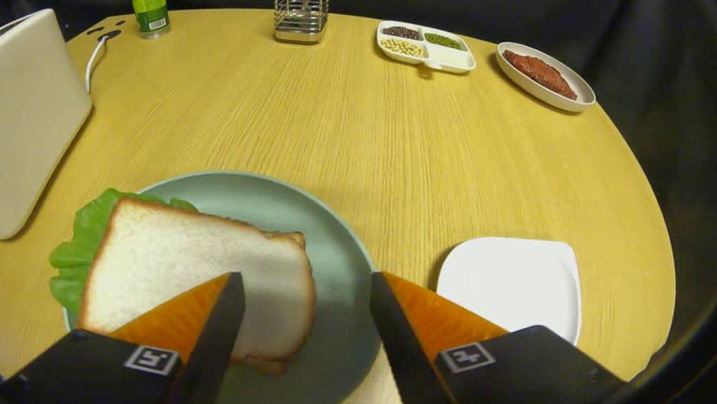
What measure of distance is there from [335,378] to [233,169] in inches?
7.82

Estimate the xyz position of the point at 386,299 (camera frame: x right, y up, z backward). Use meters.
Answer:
(0.014, -0.050, -0.133)

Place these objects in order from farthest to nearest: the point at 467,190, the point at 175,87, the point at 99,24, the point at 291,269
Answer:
the point at 99,24 → the point at 175,87 → the point at 467,190 → the point at 291,269

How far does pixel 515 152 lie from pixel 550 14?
524mm

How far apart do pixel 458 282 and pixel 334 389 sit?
0.383 ft

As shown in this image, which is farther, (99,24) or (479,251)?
(99,24)

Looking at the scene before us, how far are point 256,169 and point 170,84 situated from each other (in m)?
0.198

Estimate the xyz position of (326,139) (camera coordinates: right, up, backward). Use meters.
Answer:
(-0.029, 0.066, -0.281)

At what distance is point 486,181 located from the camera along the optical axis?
278 mm

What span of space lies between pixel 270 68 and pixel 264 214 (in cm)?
25.0

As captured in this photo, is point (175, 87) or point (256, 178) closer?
point (256, 178)

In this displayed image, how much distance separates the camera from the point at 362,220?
235 mm

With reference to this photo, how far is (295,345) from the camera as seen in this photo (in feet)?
0.482

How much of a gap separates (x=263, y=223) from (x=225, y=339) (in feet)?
0.358

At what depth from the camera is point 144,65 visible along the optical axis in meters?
0.321

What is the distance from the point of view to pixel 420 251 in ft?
0.746

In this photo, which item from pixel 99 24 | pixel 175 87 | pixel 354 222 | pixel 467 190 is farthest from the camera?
pixel 99 24

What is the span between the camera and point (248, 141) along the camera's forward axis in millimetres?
265

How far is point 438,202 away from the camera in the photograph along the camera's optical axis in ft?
0.843

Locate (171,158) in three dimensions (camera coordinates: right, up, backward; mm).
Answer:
(-164, 40, -237)

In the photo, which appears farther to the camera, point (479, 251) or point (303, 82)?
point (303, 82)

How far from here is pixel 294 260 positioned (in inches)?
6.55

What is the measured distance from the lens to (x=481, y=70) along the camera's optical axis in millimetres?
422
